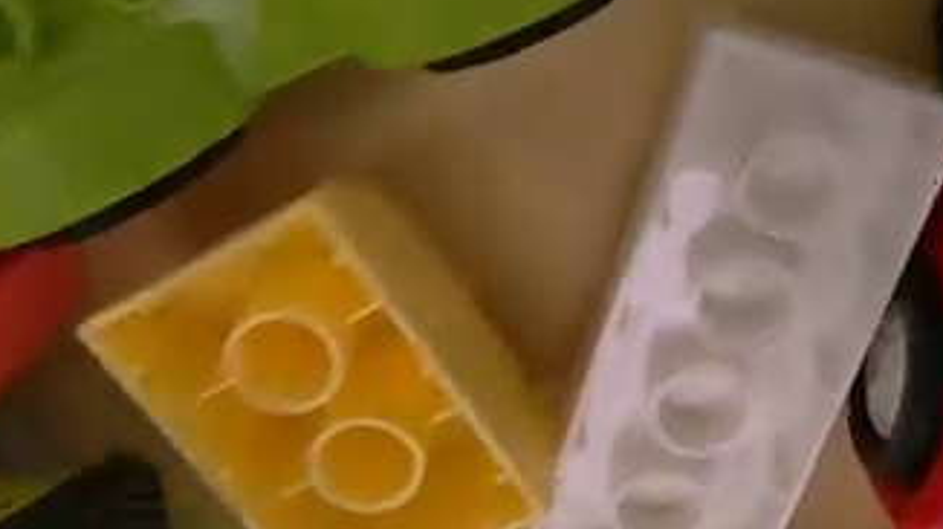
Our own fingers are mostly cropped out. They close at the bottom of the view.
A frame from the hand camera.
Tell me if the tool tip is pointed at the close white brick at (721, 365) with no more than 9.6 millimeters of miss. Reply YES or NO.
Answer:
NO
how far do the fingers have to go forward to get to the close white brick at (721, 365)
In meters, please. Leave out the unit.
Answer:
0.042
